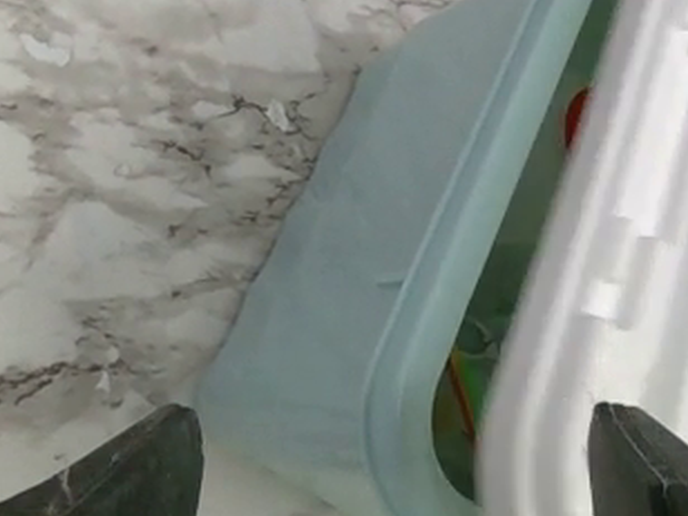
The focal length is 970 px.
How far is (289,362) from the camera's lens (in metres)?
0.28

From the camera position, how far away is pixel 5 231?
310mm

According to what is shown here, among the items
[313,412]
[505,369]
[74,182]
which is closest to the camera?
[505,369]

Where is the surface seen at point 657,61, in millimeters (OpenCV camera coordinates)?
(73, -46, 221)

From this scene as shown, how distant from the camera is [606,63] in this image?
0.738ft

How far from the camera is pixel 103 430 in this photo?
1.054 feet

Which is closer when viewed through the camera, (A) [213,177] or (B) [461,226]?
(B) [461,226]

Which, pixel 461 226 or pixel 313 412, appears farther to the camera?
pixel 313 412

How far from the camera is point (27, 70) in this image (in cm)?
32.0

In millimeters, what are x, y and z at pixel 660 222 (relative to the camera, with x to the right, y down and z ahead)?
(73, -8, 217)

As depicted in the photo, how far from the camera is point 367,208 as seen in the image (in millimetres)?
299

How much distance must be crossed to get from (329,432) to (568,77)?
0.369ft

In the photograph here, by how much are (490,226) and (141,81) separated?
0.16 metres

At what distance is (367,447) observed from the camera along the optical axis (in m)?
0.21

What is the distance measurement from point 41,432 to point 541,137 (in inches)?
7.04

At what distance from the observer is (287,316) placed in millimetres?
305

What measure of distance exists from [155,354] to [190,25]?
117mm

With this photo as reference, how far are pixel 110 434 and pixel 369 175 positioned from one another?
0.12m

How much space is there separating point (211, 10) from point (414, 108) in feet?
0.31

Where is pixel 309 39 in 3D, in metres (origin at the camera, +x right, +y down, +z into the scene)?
(-0.012, -0.085, 0.385)

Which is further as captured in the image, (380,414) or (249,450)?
(249,450)

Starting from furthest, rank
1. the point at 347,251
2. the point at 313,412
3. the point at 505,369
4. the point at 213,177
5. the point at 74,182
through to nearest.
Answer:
the point at 213,177 → the point at 74,182 → the point at 347,251 → the point at 313,412 → the point at 505,369

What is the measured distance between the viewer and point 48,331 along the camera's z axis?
0.31 metres
